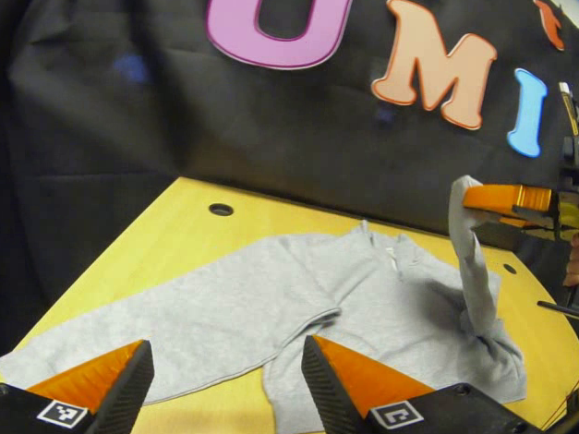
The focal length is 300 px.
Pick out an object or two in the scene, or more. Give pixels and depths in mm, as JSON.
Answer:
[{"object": "grey garment", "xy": [233, 307], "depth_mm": 341}]

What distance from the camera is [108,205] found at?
22.71 inches

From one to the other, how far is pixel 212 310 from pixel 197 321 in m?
0.028

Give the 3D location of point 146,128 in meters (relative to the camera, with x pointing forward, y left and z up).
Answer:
(0.554, 0.300, 0.219)

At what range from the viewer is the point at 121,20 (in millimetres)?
402

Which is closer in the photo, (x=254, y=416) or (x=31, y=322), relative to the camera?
(x=254, y=416)

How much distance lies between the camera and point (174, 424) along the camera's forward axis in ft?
0.594

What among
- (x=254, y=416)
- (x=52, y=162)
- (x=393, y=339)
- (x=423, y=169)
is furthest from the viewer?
(x=423, y=169)

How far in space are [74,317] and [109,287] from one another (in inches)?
2.72

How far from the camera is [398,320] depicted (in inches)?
15.49

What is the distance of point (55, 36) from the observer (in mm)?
333

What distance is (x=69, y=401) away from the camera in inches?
2.39

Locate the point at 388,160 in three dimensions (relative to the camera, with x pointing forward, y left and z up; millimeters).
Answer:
(628, -225, 141)

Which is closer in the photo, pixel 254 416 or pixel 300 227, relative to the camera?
pixel 254 416

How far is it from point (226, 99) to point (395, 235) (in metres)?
0.509

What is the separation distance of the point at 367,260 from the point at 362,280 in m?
0.061

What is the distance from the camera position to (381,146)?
611mm

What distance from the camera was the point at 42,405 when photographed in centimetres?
4.7
